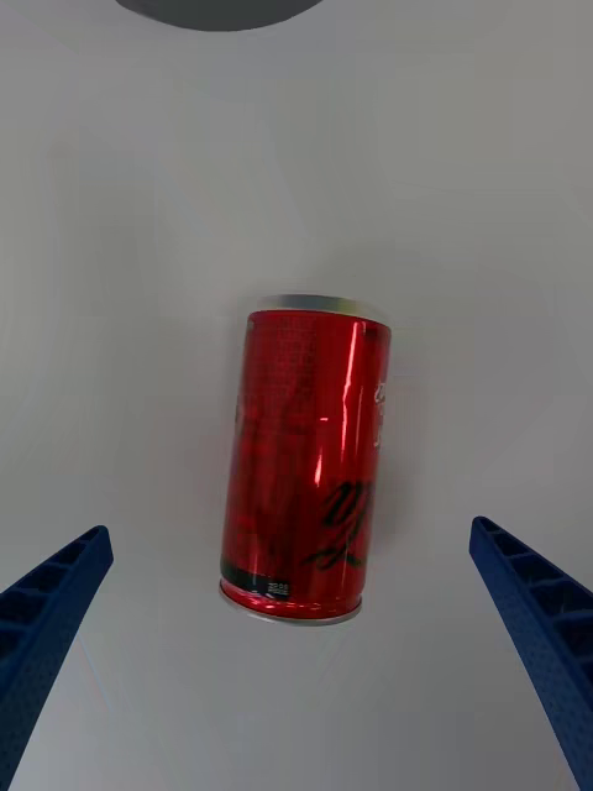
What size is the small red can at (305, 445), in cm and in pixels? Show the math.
Physical size ≈ 10.3 cm
Edges: (286, 619), (323, 296)
Apparent size = √((323 - 286)² + (619 - 296)²) = 325 px
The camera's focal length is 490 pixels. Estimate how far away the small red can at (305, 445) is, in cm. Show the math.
Depth = focal length · physical size / apparent size = 490 · 10.3 / 325 = 15.5 cm
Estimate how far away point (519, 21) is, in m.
0.206
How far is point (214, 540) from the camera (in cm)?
19.8
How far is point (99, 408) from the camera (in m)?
0.198
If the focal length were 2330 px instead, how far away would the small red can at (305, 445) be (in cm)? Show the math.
Depth = focal length · physical size / apparent size = 2330 · 10.3 / 325 = 73.8 cm
